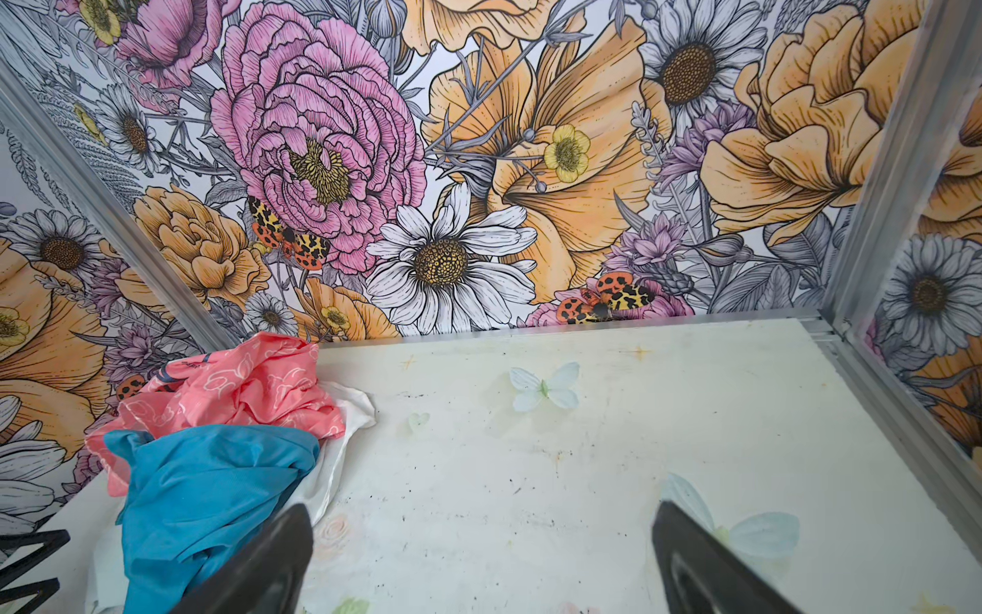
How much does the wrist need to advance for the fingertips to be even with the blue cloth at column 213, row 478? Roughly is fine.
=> 20 cm
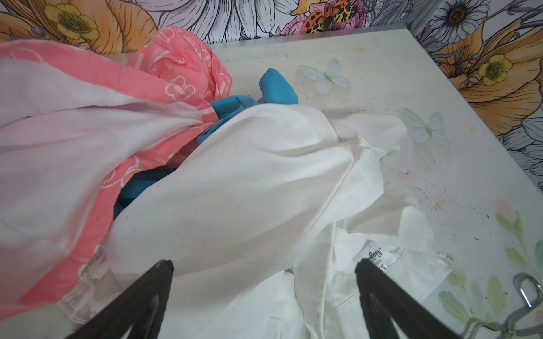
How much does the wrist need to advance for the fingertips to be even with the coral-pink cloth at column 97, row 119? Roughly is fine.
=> 11 cm
